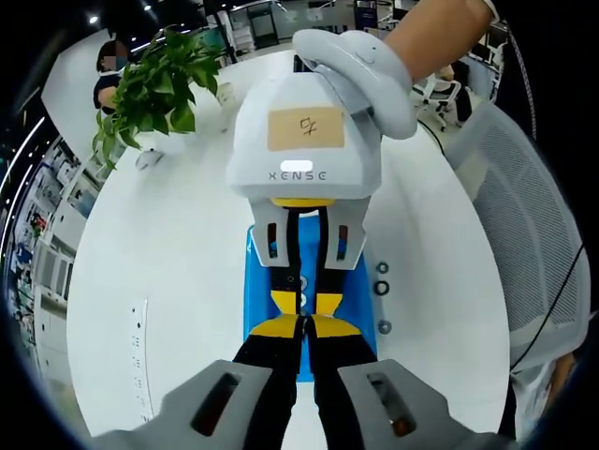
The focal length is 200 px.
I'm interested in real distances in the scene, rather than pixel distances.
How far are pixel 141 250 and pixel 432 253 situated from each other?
0.505m

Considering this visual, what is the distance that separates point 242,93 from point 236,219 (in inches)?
22.64

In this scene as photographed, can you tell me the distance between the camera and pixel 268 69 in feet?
2.426

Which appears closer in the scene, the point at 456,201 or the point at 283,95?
the point at 283,95

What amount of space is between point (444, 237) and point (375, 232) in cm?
10.6

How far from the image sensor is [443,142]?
132.8 cm

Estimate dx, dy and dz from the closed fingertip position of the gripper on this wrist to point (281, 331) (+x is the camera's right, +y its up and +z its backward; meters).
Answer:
(-0.015, 0.006, 0.027)

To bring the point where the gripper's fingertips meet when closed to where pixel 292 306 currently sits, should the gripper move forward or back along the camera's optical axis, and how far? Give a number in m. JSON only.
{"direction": "forward", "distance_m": 0.038}

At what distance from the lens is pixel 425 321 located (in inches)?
7.20

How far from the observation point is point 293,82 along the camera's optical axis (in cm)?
6.1

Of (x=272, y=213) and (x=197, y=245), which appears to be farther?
(x=197, y=245)

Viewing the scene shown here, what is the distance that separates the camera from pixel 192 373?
18.2 cm

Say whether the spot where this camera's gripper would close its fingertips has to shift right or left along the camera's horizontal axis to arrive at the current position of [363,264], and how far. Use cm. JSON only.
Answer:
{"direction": "right", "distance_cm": 5.6}

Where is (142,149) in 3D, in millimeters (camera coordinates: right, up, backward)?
(-486, 229, -417)

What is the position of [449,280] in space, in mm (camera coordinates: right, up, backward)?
(191, -72, -199)

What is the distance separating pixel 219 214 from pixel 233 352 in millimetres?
214

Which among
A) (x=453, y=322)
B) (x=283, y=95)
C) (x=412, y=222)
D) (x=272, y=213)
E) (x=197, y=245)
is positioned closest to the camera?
(x=283, y=95)

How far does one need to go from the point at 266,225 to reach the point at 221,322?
0.169 meters

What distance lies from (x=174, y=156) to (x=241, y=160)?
0.536m

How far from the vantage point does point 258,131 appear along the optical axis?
6.3 cm

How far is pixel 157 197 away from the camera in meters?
0.368

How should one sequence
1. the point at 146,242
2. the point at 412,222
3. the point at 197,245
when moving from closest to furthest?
the point at 412,222
the point at 197,245
the point at 146,242

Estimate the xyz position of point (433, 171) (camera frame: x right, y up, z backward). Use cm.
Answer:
(23.5, 9.8, -29.1)

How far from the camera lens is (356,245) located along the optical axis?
139 millimetres

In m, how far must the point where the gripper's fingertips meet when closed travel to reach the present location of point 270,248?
0.059

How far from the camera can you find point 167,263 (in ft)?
0.900

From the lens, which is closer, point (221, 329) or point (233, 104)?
point (221, 329)
